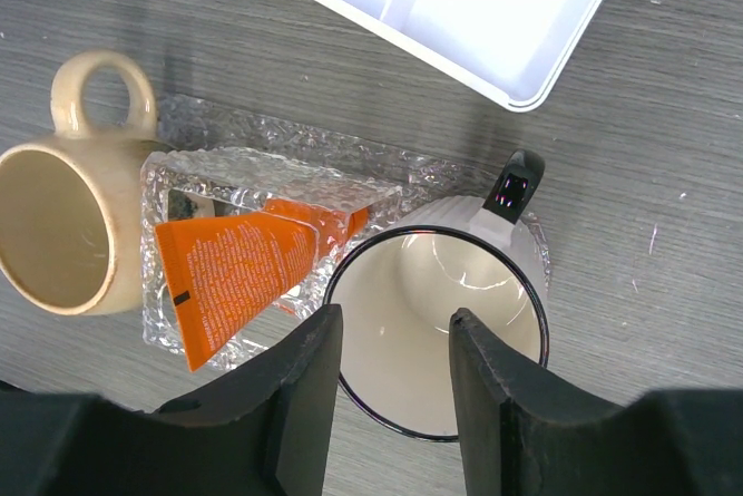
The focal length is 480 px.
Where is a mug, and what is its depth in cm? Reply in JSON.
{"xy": [61, 197], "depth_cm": 26.9}
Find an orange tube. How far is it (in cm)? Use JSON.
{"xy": [238, 256], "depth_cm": 16.4}
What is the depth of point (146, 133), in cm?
26.6
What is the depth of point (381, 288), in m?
0.242
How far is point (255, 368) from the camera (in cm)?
9.3
